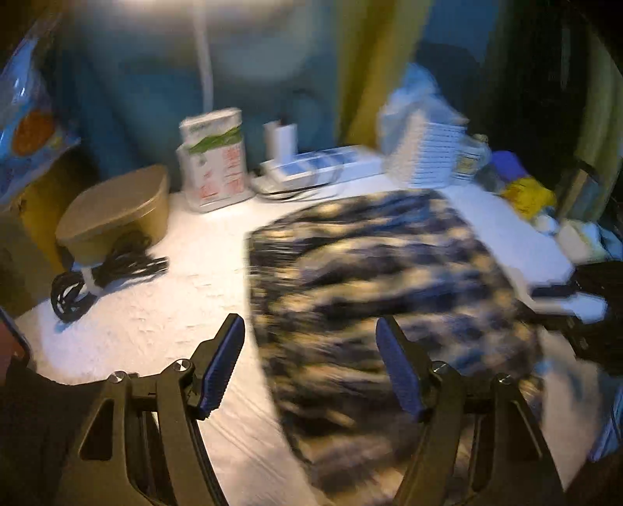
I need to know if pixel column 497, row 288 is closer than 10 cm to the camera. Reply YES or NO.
NO
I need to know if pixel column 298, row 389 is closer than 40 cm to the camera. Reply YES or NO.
YES
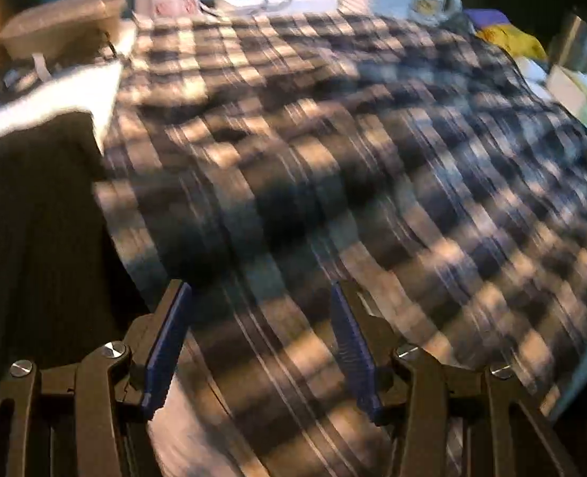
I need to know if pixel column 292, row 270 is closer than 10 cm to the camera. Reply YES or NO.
NO
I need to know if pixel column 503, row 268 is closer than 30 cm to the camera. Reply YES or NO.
YES
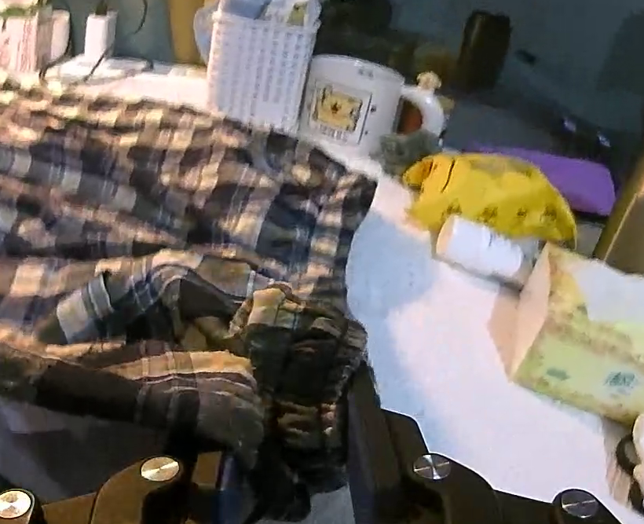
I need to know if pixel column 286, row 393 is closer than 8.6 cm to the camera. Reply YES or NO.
NO
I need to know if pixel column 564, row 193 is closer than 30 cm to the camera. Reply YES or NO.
NO
